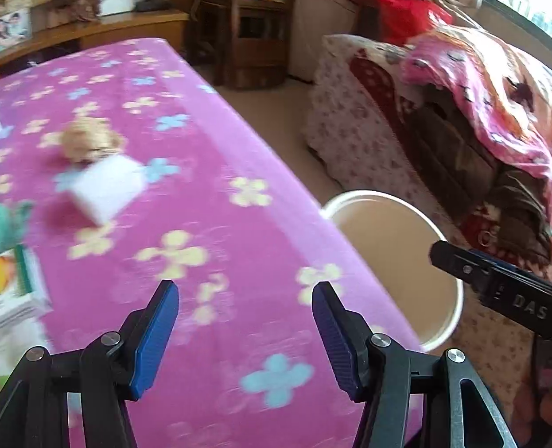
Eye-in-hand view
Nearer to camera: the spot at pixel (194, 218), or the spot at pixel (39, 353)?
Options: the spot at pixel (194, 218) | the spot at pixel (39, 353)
the spot at pixel (39, 353)
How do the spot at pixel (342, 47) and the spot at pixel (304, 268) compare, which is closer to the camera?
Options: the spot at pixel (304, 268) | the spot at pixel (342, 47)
the spot at pixel (304, 268)
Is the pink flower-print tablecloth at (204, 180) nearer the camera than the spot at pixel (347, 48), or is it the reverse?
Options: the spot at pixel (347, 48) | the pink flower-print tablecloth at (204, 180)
the pink flower-print tablecloth at (204, 180)
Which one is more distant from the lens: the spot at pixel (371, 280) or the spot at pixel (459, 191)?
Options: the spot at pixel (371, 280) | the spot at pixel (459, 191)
the spot at pixel (459, 191)
